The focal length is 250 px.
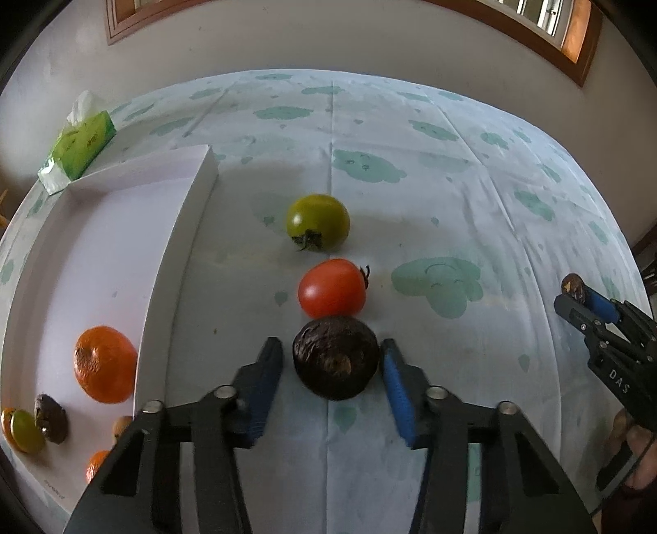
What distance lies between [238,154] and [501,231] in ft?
0.812

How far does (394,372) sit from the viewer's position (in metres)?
0.096

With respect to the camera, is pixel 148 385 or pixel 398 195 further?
pixel 398 195

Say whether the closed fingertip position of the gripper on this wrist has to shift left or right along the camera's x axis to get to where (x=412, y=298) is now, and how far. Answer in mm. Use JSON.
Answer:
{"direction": "right", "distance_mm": 50}

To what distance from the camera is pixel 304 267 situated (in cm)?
15.1

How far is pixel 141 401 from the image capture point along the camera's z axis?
8.1 centimetres

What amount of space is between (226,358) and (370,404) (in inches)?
3.06

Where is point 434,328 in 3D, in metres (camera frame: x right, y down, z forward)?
(0.060, 0.029, 0.136)

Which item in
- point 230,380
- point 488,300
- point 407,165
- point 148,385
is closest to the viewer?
point 148,385

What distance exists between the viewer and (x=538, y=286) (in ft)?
0.512

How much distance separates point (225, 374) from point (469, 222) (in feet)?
0.670

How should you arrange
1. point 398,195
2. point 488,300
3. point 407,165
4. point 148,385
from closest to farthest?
1. point 148,385
2. point 488,300
3. point 398,195
4. point 407,165

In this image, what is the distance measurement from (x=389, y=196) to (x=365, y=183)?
2.2 cm

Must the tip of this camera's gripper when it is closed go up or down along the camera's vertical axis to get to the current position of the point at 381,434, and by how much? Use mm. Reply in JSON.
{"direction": "down", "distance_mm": 43}

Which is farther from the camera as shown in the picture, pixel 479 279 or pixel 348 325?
pixel 479 279

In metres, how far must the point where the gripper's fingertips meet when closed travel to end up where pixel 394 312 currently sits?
0.041

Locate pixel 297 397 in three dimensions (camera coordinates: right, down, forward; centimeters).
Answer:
(-1.6, 5.9, 11.4)

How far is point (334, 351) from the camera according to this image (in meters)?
0.101

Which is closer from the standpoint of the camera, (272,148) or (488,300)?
(488,300)

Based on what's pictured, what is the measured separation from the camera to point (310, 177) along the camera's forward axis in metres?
0.191

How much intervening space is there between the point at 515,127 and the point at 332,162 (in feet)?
1.495

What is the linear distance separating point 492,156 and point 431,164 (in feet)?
0.405

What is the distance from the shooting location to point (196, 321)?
0.129 m

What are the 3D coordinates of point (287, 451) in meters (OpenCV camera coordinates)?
(-0.021, 0.084, 0.100)

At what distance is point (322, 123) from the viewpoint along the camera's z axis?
24.1 centimetres

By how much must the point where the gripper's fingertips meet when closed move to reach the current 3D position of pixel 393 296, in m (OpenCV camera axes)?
(0.037, -0.024, 0.014)

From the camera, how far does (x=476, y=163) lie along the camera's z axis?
231mm
